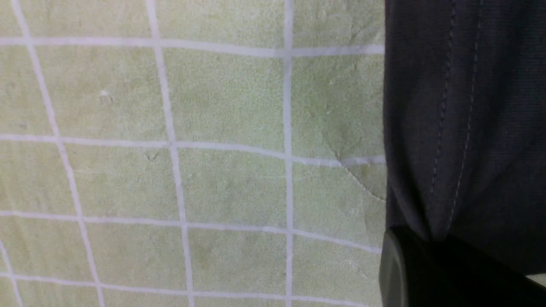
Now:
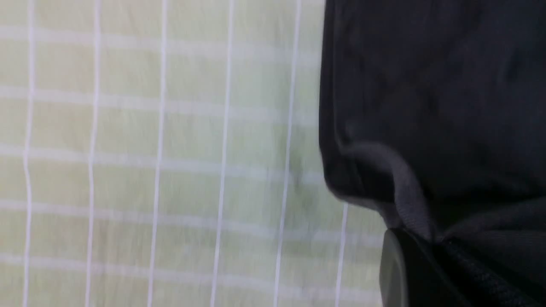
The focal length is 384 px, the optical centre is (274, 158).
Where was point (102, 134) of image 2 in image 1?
out of view
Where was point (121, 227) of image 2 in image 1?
out of view
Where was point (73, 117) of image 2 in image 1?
out of view
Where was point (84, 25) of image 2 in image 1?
out of view
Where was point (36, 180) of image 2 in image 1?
out of view
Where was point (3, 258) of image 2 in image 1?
out of view
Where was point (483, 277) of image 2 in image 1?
on the gripper
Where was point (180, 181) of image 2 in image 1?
out of view
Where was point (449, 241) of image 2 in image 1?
on the gripper
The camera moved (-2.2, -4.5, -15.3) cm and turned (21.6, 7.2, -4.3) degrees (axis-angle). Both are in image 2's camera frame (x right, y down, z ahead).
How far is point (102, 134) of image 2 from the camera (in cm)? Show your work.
Match in image 1: out of view, so can't triangulate
Depth by eye ≈ 28.8 cm
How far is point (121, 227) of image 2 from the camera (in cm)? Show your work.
Match in image 1: out of view, so can't triangulate
Depth by eye ≈ 29.4 cm
